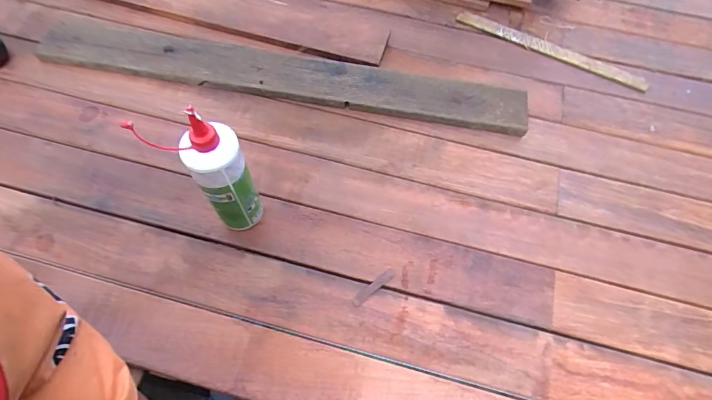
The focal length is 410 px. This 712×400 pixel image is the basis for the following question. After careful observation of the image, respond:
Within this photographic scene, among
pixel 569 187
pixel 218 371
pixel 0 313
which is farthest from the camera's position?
pixel 569 187

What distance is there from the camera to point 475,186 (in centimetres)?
66.8

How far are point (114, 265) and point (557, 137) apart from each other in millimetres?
732

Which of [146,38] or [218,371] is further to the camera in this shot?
[146,38]

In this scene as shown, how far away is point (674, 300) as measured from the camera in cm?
59.2

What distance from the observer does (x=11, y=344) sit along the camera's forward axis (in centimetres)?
22.2

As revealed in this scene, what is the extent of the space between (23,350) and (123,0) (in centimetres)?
82.2

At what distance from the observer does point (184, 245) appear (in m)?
0.599

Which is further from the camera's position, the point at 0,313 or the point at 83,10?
the point at 83,10

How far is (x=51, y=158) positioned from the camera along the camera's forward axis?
2.173 feet

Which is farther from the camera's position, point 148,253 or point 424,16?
point 424,16

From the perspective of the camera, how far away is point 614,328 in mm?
572

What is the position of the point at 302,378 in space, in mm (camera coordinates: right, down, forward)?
(-69, 229, 528)

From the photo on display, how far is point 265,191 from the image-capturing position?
2.109ft

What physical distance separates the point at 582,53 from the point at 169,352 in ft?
2.923

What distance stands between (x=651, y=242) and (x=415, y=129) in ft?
1.331

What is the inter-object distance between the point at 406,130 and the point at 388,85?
86 millimetres

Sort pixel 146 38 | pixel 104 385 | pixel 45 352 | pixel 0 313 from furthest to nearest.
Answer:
pixel 146 38
pixel 104 385
pixel 45 352
pixel 0 313

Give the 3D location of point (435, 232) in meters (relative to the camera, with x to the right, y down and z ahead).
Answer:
(0.121, 0.050, 0.626)

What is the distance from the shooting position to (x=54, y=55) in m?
0.742

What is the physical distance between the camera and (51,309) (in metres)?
0.252

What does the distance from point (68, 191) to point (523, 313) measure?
2.282 ft

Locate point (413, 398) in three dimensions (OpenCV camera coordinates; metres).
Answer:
(0.073, 0.251, 0.520)
